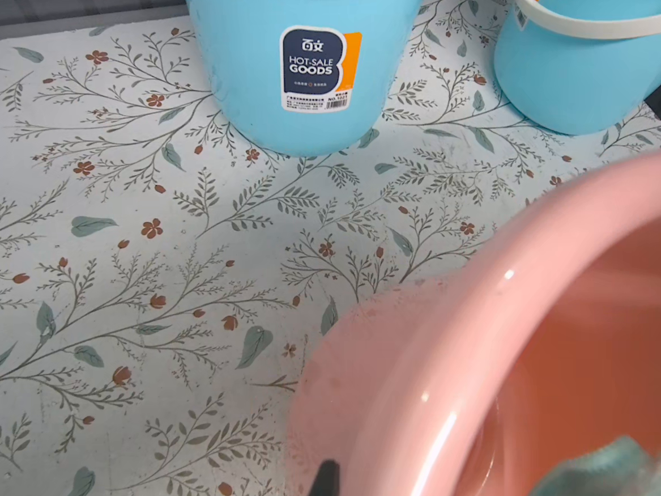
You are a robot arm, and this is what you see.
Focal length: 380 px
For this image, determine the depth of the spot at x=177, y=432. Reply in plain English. Maybe 25.7 cm.
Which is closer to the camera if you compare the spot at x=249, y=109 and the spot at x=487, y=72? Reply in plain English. The spot at x=249, y=109 is closer to the camera.
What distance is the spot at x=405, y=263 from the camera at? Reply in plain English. That's 33.2 cm.
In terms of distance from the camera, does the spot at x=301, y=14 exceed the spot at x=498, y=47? no
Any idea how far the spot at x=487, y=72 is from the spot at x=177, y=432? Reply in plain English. approx 47.5 cm
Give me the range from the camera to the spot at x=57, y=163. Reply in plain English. The depth is 34.0 cm.
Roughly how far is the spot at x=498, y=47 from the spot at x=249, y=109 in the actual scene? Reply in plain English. roughly 30.5 cm
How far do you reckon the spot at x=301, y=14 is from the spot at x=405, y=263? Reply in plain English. It's about 19.2 cm.
